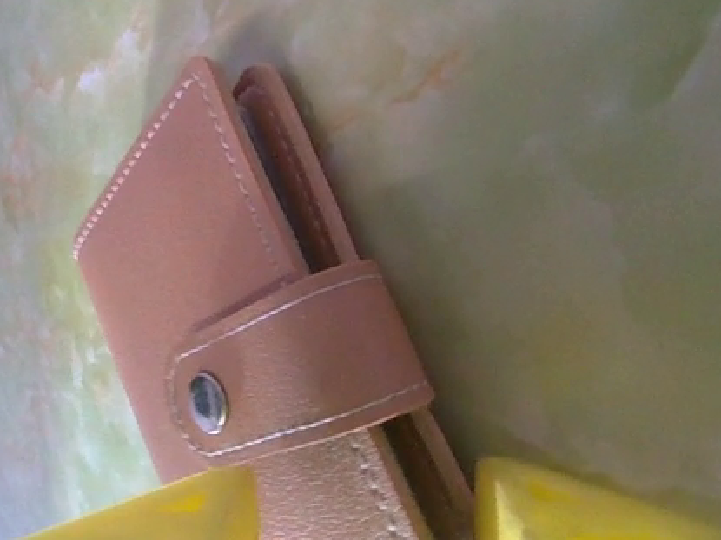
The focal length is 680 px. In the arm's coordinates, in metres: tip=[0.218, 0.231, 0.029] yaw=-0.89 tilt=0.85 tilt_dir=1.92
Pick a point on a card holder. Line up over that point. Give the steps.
Card holder: pixel (261, 316)
Where the gripper would land: (374, 488)
Gap right in the picture ≈ -0.015 m
Gap up in the picture ≈ 0.023 m
Picture right, in the arm's axes = (cos(yaw), sin(yaw)) = (cos(-0.89), sin(-0.89)) = (0.629, -0.777)
Picture up, in the arm's axes = (-sin(yaw), cos(yaw)) = (0.777, 0.629)
Move = gap right × picture right + gap up × picture up = -0.015 × (0.629, -0.777) + 0.023 × (0.777, 0.629) = (0.008, 0.026) m
Goal = tip + move = (0.218, 0.231) + (0.008, 0.026) = (0.226, 0.257) m
Length of the move = √(0.008² + 0.026²) = 0.027 m
Lined up before moving (within 0.02 m)? 0.027 ≥ 0.02, so no
